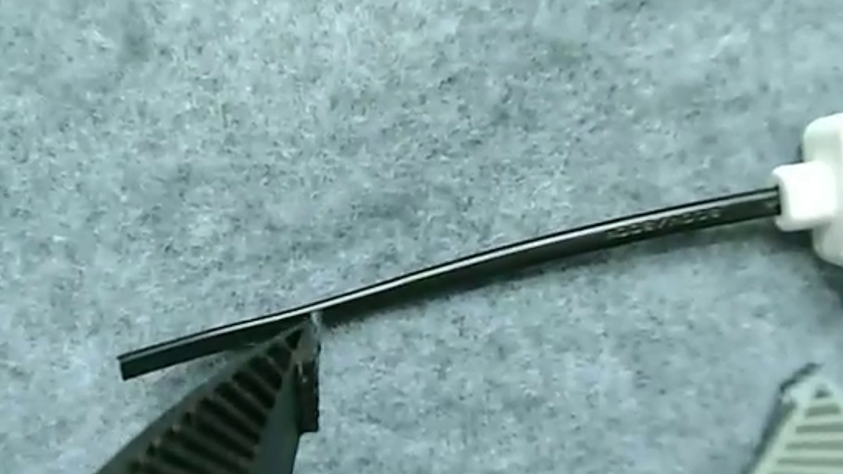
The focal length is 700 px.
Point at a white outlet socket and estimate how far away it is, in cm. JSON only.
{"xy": [834, 185], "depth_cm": 12.0}
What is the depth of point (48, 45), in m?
0.149
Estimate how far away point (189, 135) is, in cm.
14.6
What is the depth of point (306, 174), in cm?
14.3
